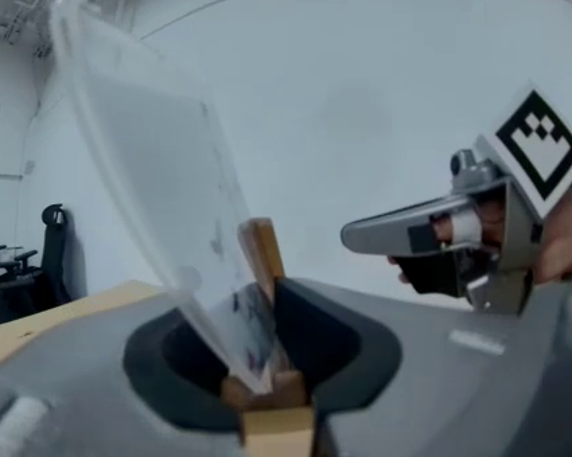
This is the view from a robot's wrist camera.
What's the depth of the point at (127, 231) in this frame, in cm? 83.6 centimeters
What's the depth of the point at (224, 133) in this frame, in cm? 66.8 centimeters
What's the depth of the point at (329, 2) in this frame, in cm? 50.4 centimeters
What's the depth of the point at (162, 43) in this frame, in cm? 64.3 centimeters
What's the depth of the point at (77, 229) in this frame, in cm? 94.5 centimeters
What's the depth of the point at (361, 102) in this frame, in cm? 57.6 centimeters
